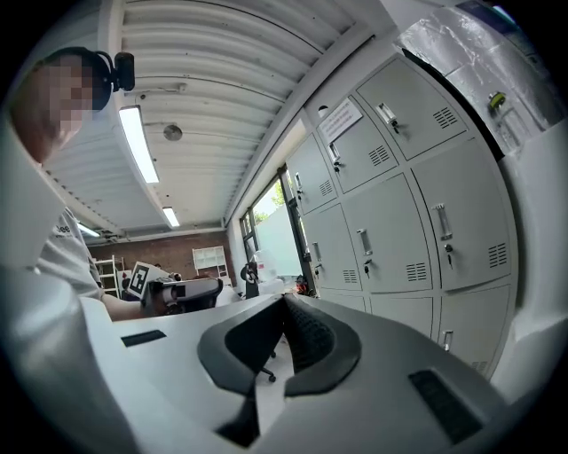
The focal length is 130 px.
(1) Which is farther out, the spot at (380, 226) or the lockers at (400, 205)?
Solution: the spot at (380, 226)
